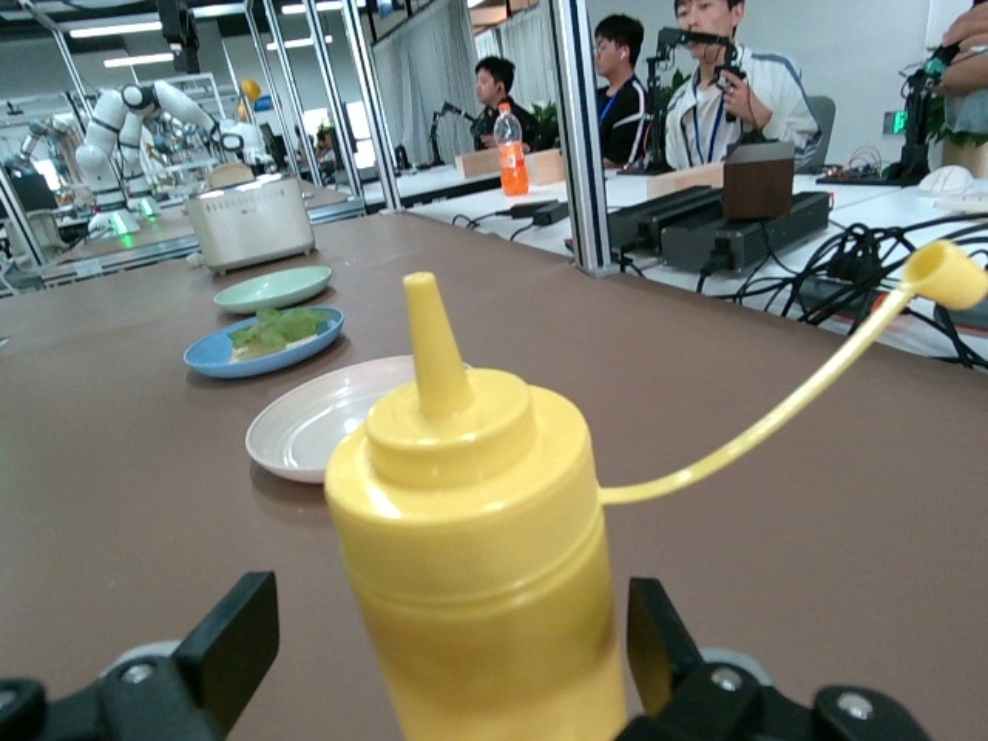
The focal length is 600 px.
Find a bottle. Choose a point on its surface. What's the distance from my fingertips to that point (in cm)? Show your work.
Where the fingertips would meet: at (458, 590), depth ≈ 16.4 cm
Bottle: at (460, 493), depth ≈ 11.2 cm
Forward = object depth - fingertip depth = 11.2 - 16.4 = -5.2 cm
Right of the fingertips ≈ 0.4 cm
Down from the fingertips ≈ -3.7 cm
Distance = √(forward² + right² + down²) = √((-5.2)² + 0.4² + (-3.7)²) = 6.4 cm
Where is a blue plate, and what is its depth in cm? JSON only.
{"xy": [207, 355], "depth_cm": 72.3}
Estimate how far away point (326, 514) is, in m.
0.405
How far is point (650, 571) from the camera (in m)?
0.310
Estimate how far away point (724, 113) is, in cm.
183.7
